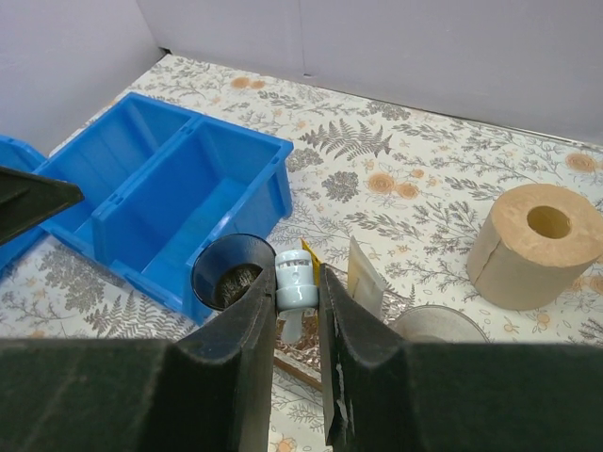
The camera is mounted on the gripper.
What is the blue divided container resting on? The blue container is on a surface with a leafy floral pattern.
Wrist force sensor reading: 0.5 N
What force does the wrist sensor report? 0.5 N
So how far away from us is the point located at (297,283) in this picture? Use centimetres. Along the camera's viewing axis, the point located at (297,283) is 12.8 cm out.
Please tell me whether the point at (557,200) or the point at (148,322) is farther from the camera. Between the point at (557,200) and the point at (148,322), the object deeper in the scene is the point at (148,322).
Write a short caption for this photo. Gripper working at a patterned tabletop
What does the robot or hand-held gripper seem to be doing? Gripping or moving a small white object
